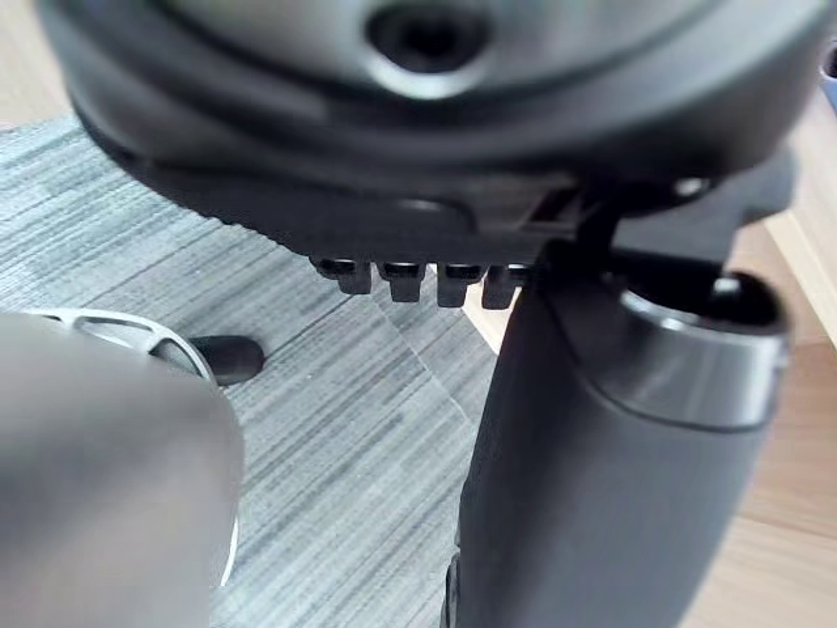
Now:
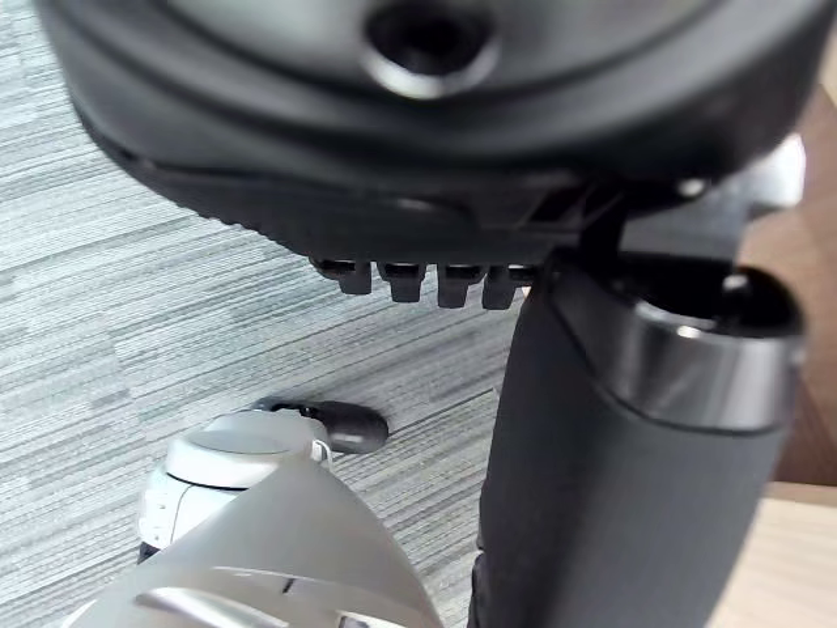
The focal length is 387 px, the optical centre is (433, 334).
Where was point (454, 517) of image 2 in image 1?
[353, 415]
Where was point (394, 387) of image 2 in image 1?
[255, 309]
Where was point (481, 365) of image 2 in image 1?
hidden
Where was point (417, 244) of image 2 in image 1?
on the gripper
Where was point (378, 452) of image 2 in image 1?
[259, 376]
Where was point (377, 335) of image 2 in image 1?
[219, 258]
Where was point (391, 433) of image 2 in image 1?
[268, 356]
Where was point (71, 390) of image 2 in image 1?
out of view
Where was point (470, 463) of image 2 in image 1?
[356, 363]
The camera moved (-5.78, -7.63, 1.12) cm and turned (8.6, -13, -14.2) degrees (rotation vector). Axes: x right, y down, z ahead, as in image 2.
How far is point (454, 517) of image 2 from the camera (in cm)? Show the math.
In image 1: (353, 415)
Lens distortion: small
Corrected for the turn = (353, 415) rotated by (-8.6, 13, 14.2) degrees = (415, 463)
Parallax in y = 463 - 517 = -54 px
Pixels from centre = 463 - 334 = 129 px
Depth = (focal length * move down - pixels from centre * move ahead) / parallax = (387 * (-7.63) - 129 * 1.12) / (-54) = (-2952.81 - 144.48) / (-54) = -3097.29 / (-54) = 57.4 cm
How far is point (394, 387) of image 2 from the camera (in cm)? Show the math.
In image 1: (255, 309)
Lens distortion: small
Corrected for the turn = (255, 309) rotated by (-8.6, 13, 14.2) degrees = (356, 337)
Parallax in y = 337 - 387 = -50 px
Pixels from centre = 337 - 334 = 3 px
Depth = (focal length * move down - pixels from centre * move ahead) / parallax = (387 * (-7.63) - 3 * 1.12) / (-50) = (-2952.81 - 3.36) / (-50) = -2956.17 / (-50) = 59.1 cm
